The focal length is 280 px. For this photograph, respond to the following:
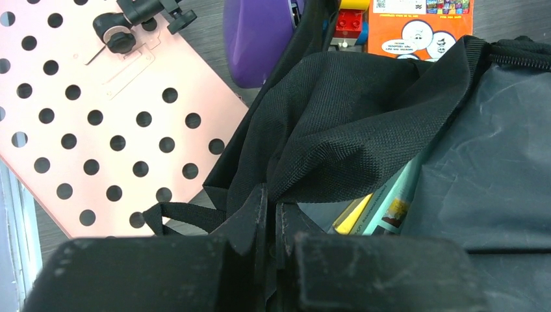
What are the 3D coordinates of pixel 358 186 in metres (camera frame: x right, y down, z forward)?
(0.035, 0.012, 0.116)

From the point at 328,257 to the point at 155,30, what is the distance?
386mm

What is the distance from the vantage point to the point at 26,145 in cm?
33.9

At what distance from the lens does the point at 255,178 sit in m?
0.168

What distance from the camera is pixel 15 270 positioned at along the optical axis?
37.3 centimetres

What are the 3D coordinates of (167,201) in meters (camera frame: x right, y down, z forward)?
(-0.129, 0.054, 0.337)

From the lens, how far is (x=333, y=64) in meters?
0.157

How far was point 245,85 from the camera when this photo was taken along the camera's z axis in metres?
0.361

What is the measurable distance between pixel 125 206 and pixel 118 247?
13.62 inches

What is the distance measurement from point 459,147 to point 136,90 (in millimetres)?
355

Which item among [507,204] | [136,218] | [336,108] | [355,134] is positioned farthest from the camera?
[136,218]

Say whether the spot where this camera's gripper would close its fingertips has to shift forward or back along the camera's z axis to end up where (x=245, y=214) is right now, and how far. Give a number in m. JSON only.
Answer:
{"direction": "back", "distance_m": 0.049}

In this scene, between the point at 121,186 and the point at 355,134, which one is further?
the point at 121,186

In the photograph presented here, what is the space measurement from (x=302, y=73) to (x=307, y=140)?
0.058 meters

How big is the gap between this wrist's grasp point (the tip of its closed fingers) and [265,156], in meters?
0.022

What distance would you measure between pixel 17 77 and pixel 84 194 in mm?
170

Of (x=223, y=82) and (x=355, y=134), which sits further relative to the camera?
(x=223, y=82)

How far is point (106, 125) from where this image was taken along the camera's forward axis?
0.342 meters

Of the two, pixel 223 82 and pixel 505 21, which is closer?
pixel 223 82

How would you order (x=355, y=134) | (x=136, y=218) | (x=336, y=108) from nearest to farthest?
(x=355, y=134)
(x=336, y=108)
(x=136, y=218)

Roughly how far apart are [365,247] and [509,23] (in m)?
0.508

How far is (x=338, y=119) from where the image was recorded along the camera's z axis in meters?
0.137

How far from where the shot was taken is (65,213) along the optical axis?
0.334 m

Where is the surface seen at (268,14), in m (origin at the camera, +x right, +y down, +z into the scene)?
(-0.006, -0.125, 0.246)

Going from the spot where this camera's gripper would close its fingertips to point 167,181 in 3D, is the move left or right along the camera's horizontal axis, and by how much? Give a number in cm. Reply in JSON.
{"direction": "left", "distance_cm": 12.7}

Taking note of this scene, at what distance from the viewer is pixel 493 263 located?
0.730ft

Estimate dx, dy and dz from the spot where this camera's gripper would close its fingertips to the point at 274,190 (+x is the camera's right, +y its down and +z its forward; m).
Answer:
(0.003, -0.003, -0.026)
